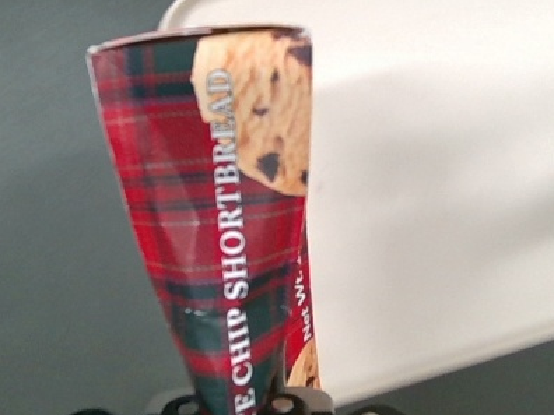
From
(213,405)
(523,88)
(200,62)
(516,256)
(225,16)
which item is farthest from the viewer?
(516,256)

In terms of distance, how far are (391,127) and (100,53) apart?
0.835 feet

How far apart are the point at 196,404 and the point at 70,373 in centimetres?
25.5

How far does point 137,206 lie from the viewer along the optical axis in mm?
102

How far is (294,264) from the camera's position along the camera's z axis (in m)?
0.114

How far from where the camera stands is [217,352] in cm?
10.7

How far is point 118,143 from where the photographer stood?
99mm

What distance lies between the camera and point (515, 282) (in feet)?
1.164

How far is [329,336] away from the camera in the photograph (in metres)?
0.350

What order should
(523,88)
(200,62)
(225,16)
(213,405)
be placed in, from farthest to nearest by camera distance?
(523,88) → (225,16) → (213,405) → (200,62)

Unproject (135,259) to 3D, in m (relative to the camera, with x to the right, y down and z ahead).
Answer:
(-0.086, 0.031, 0.330)

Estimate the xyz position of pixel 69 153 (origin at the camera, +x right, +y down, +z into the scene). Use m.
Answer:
(-0.120, -0.032, 0.314)

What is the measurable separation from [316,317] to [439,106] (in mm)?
152

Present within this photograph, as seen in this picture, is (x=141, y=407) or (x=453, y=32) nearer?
(x=453, y=32)

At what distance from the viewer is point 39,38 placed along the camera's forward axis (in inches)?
11.82

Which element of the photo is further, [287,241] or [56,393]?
[56,393]

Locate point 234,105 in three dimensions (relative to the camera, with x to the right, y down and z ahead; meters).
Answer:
(-0.007, -0.018, 0.094)

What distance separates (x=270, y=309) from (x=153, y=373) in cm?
26.2

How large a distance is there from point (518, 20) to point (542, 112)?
5.9 cm

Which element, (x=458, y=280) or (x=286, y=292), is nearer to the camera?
(x=286, y=292)

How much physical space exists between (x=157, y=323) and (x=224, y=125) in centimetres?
26.8

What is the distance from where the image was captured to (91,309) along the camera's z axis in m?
0.334

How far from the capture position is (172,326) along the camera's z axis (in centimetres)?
10.9
